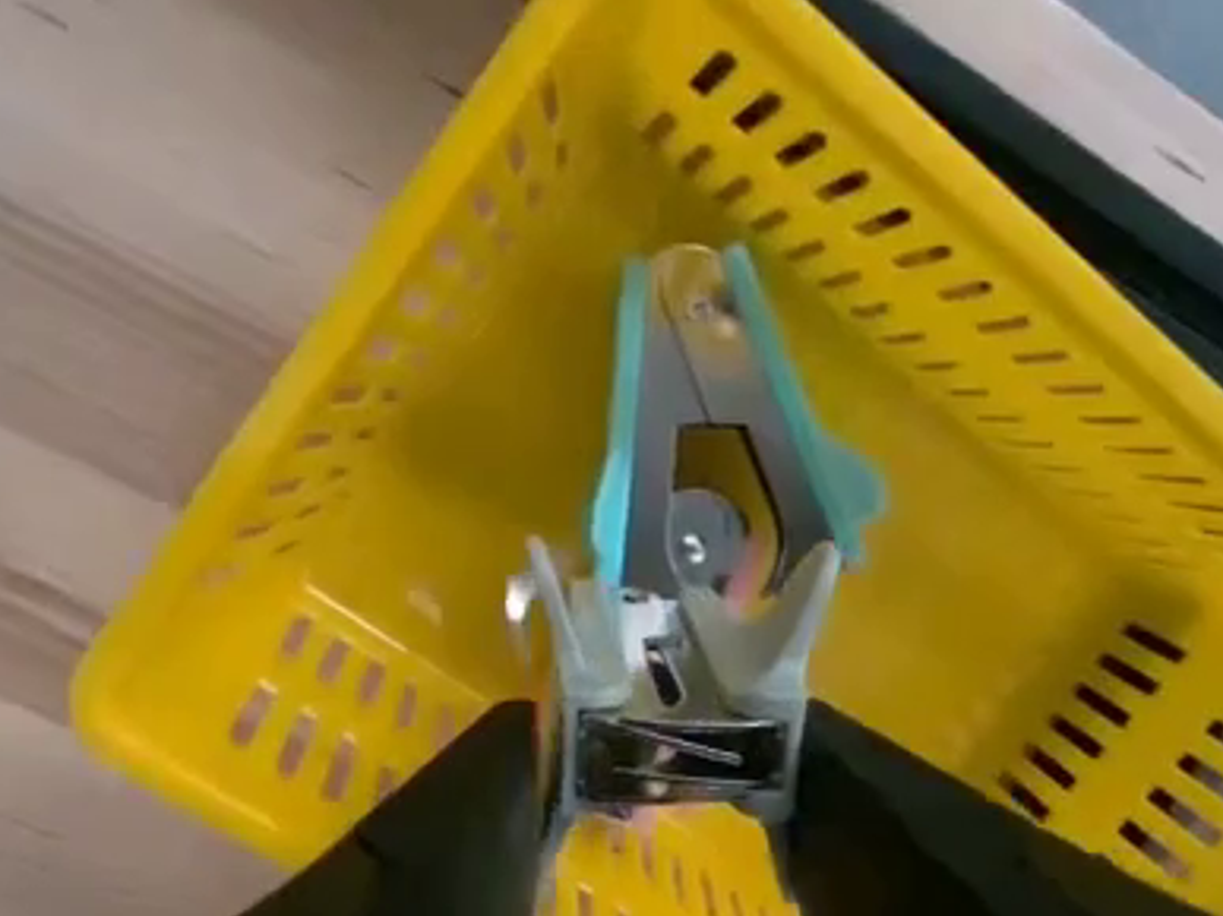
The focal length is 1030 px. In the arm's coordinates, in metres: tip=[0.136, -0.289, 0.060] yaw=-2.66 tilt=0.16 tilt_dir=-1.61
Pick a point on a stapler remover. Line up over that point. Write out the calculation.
Stapler remover: at (658, 728)
Where the gripper would land: (674, 738)
Offset right in the image ≈ -0.004 m
Offset up in the image ≈ 0.008 m
Image right, in the arm's axes = (cos(yaw), sin(yaw)) = (cos(-2.66), sin(-2.66)) = (-0.886, -0.463)
Image up, in the arm's axes = (-sin(yaw), cos(yaw)) = (0.463, -0.886)
Move = offset right × image right + offset up × image up = -0.004 × (-0.886, -0.463) + 0.008 × (0.463, -0.886) = (0.007, -0.005) m
New position = tip + move = (0.136, -0.289) + (0.007, -0.005) = (0.143, -0.294) m
Length of the move = √(0.007² + (-0.005)²) = 0.009 m
Lined up to begin with (within 0.02 m)? 0.009 < 0.02, so yes
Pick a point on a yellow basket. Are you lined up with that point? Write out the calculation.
Yellow basket: at (368, 532)
Where the gripper would land: (674, 738)
Offset right in the image ≈ -0.040 m
Offset up in the image ≈ 0.011 m
Image right, in the arm's axes = (cos(yaw), sin(yaw)) = (cos(-2.66), sin(-2.66)) = (-0.886, -0.463)
Image up, in the arm's axes = (-sin(yaw), cos(yaw)) = (0.463, -0.886)
Move = offset right × image right + offset up × image up = -0.040 × (-0.886, -0.463) + 0.011 × (0.463, -0.886) = (0.041, 0.009) m
New position = tip + move = (0.136, -0.289) + (0.041, 0.009) = (0.177, -0.280) m
Length of the move = √(0.041² + 0.009²) = 0.042 m
Lined up (within 0.02 m)? 0.042 ≥ 0.02, so no
